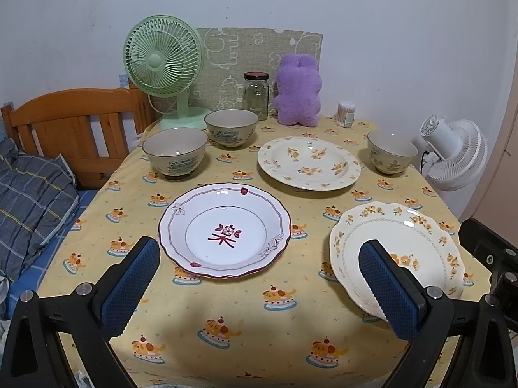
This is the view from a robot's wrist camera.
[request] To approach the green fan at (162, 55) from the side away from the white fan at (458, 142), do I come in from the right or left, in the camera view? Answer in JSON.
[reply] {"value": "left"}
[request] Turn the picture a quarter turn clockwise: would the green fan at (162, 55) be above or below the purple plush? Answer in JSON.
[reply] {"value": "above"}
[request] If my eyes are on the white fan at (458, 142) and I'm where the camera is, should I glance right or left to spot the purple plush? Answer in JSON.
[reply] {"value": "left"}
